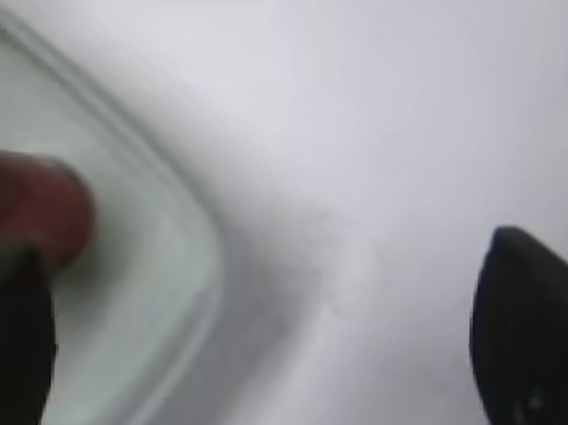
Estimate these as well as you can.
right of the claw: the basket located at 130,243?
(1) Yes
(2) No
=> (2) No
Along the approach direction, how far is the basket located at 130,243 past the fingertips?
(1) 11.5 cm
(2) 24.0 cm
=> (2) 24.0 cm
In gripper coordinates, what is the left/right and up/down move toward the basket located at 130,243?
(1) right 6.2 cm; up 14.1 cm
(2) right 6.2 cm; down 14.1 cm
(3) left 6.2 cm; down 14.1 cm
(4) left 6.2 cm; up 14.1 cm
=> (3) left 6.2 cm; down 14.1 cm
